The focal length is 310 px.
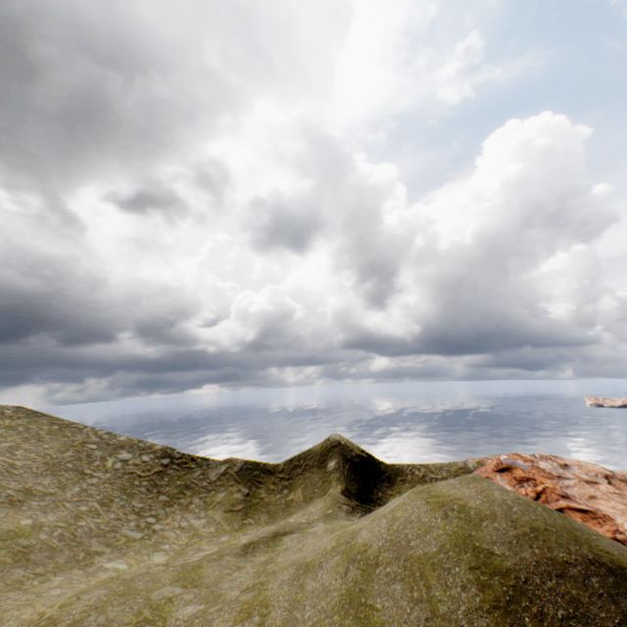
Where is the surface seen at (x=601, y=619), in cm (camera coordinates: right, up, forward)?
(573, -610, 625)

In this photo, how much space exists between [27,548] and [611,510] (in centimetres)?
3020

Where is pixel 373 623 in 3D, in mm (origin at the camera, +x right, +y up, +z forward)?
(1378, -7093, 7172)

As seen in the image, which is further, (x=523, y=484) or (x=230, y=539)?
(x=523, y=484)

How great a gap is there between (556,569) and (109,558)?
62.4 feet

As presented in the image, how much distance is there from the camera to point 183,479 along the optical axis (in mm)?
26766

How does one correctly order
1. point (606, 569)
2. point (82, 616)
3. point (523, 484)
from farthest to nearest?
point (523, 484) → point (82, 616) → point (606, 569)

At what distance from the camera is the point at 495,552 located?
7734 mm

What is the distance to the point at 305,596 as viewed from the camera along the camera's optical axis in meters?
9.24

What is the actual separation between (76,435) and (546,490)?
36730 mm

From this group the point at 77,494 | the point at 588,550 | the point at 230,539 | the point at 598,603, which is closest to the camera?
the point at 598,603

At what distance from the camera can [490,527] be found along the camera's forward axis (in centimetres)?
847

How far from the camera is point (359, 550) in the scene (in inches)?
377

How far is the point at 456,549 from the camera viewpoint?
806 centimetres

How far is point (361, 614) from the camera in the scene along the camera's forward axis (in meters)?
7.50

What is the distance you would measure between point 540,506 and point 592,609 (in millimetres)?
3309

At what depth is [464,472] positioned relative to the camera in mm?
28500

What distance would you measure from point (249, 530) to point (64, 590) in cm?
1178

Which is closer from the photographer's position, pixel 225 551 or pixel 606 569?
pixel 606 569

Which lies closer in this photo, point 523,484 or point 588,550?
point 588,550

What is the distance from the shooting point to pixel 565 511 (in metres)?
17.1

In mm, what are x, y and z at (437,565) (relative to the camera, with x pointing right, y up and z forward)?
(3099, -6309, 7840)

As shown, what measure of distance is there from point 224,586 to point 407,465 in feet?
74.0
